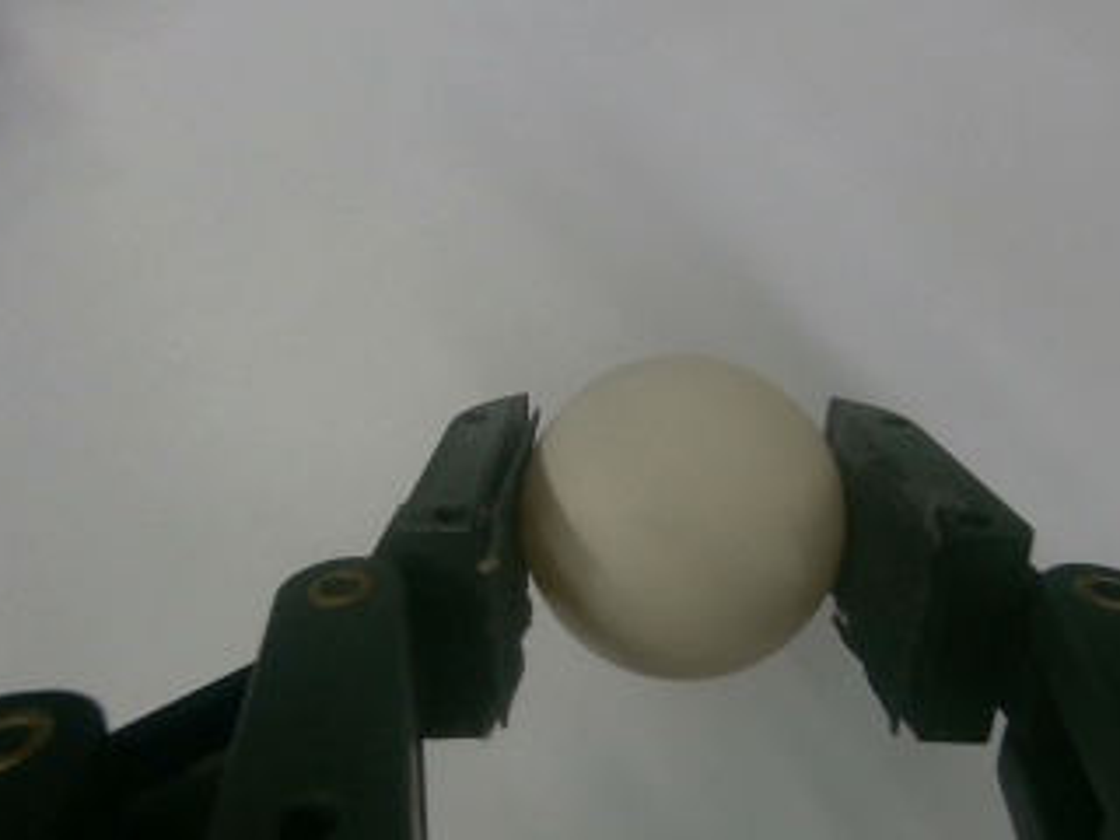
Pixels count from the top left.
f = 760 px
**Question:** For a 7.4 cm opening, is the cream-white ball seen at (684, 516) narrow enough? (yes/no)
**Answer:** Yes

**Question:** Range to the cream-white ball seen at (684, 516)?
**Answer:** Roughly 8 cm

